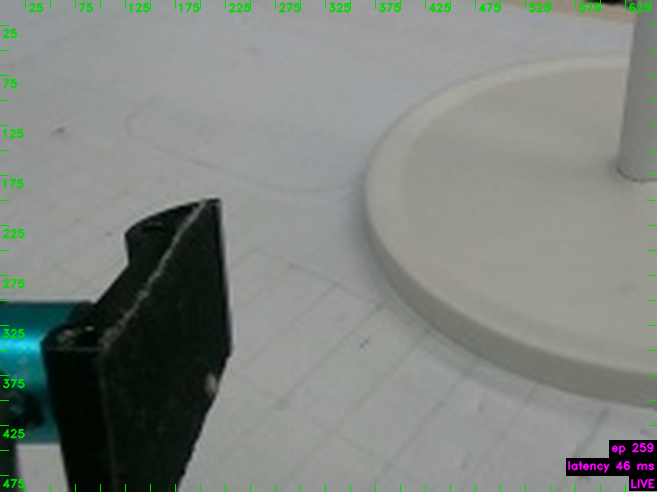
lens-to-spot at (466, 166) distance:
28 centimeters.
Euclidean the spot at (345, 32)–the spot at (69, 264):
23 centimeters.
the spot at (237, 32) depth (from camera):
46 centimeters.
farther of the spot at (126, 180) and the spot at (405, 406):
The spot at (126, 180).
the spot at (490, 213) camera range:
25 centimeters.
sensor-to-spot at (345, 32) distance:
44 centimeters.
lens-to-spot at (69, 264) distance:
28 centimeters.
